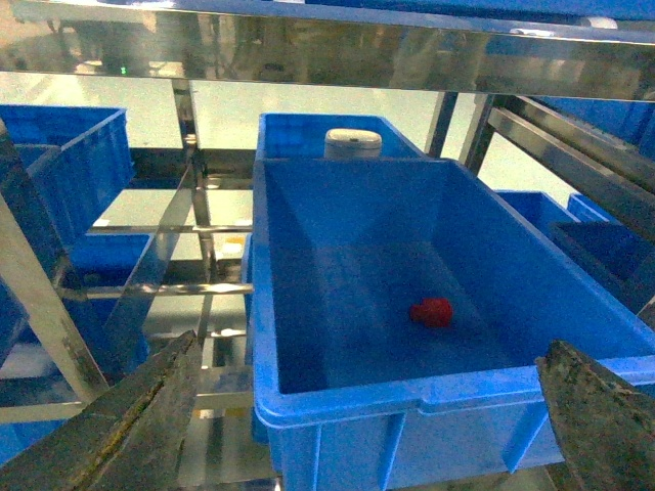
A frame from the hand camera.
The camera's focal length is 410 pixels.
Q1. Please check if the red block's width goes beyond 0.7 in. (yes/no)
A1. Yes

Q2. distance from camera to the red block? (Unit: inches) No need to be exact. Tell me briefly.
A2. From the lens, the red block is about 23 in away.

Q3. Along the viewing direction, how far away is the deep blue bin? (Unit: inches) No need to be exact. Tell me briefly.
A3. The estimated depth of the deep blue bin from the camera is 11 in.

